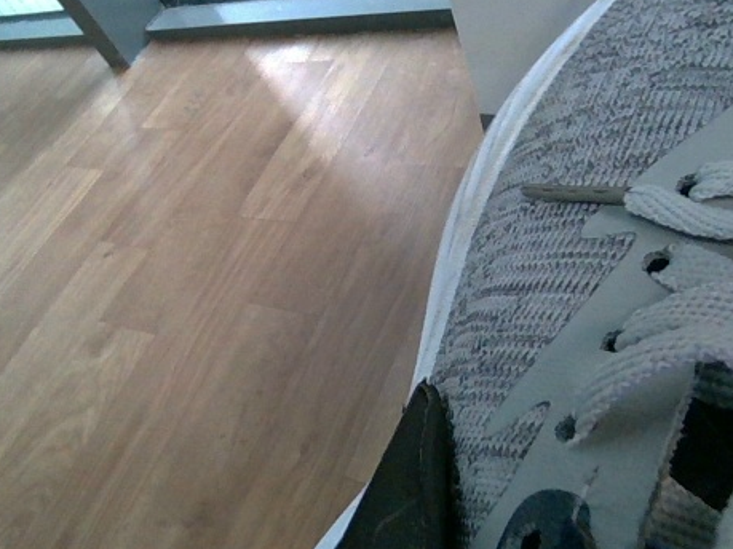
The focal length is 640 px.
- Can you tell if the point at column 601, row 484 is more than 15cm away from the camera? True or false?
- False
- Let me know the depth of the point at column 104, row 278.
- 107.0cm
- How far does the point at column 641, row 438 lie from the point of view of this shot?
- 6.6cm
